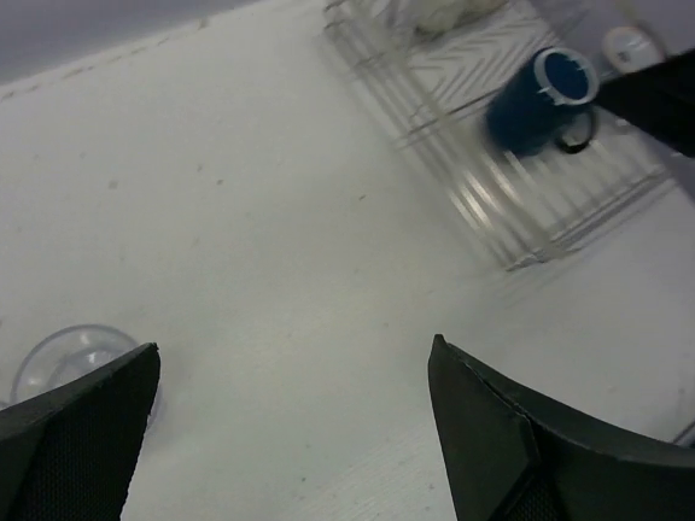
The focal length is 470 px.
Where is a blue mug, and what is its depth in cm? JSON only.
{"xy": [554, 89], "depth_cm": 47.4}
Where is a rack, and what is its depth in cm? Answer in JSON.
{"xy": [535, 208], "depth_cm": 56.4}
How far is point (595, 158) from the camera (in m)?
0.60
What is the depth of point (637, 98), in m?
0.29
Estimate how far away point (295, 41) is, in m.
0.57
